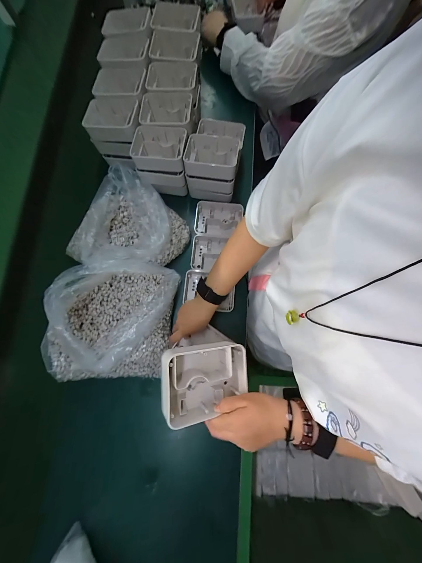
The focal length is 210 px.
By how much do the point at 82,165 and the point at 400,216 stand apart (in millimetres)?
990

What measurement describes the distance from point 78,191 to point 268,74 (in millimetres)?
795

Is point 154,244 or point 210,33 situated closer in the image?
point 154,244

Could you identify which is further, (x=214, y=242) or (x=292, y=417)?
(x=214, y=242)

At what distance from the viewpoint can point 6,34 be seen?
76.2 centimetres

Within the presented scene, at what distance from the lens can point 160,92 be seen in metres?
0.53

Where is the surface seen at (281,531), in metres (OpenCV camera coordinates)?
(0.198, 0.697, 0.579)

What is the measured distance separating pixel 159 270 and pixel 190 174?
0.25 meters

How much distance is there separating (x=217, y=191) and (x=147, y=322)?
1.258ft

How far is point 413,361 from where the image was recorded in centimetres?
14.3

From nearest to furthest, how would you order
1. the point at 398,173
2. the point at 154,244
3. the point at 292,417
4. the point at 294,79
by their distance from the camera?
the point at 398,173
the point at 292,417
the point at 154,244
the point at 294,79

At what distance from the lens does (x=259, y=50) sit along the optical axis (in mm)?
571

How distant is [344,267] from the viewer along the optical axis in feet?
0.60

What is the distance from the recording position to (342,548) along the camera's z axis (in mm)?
536

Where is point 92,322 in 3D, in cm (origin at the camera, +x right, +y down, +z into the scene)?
(-28.4, 9.9, 49.5)

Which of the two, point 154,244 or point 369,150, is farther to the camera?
point 154,244

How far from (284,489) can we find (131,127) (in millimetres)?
1144

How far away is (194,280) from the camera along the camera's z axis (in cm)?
56.2

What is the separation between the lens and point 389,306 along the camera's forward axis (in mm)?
156

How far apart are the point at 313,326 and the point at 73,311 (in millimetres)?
497

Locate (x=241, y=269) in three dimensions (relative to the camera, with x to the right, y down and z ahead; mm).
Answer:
(56, -23, 382)

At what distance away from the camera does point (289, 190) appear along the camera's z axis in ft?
0.82

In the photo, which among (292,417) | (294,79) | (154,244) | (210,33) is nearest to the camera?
(292,417)
